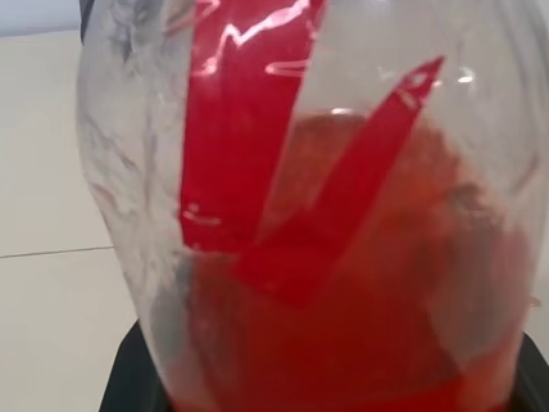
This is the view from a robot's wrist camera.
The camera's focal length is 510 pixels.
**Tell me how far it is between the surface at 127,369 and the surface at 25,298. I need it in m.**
0.155 metres.

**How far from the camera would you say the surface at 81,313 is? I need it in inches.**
7.4 inches.

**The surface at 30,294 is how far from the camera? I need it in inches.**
7.9 inches.

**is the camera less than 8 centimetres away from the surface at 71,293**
No.

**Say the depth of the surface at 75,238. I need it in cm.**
22.5 centimetres.

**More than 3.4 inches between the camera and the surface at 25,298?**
Yes.

